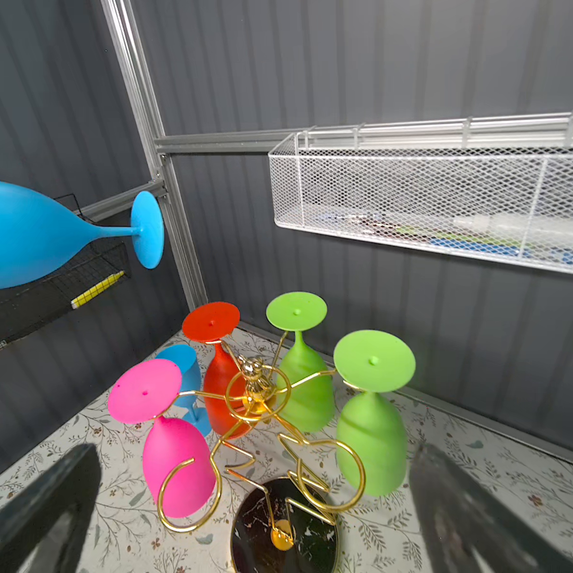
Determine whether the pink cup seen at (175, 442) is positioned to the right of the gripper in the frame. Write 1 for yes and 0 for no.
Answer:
0
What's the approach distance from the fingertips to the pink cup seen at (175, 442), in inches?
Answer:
Approx. 7.3in
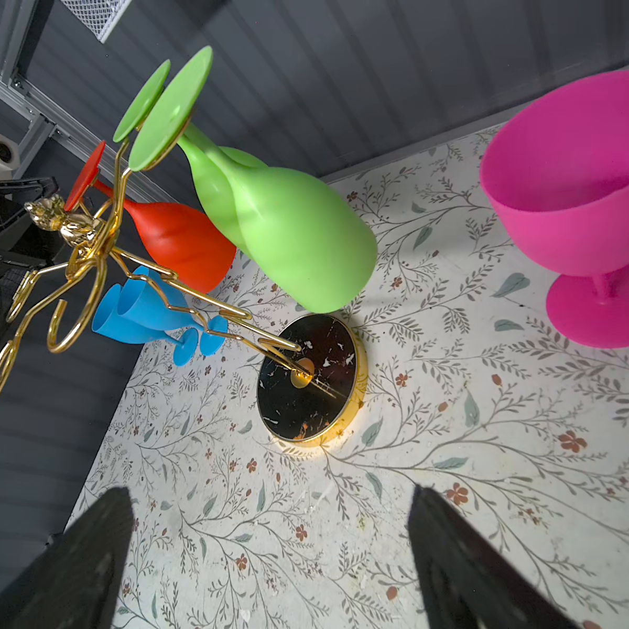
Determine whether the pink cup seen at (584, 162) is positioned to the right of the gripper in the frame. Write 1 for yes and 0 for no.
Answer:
1
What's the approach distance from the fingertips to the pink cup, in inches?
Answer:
Approx. 6.9in
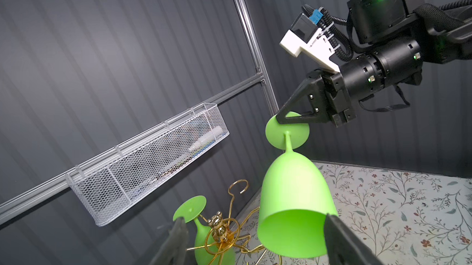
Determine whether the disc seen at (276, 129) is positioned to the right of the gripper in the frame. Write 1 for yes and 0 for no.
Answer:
1
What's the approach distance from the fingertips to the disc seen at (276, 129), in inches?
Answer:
Approx. 8.3in
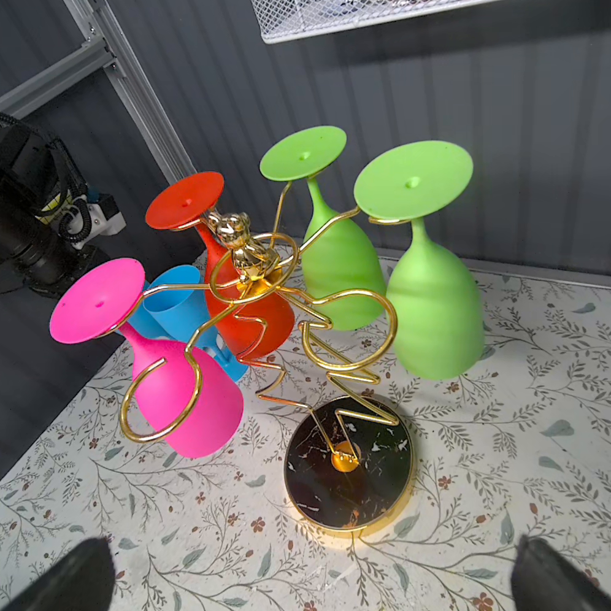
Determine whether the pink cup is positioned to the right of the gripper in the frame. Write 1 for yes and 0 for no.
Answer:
0
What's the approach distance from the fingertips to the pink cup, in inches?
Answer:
Approx. 8.3in
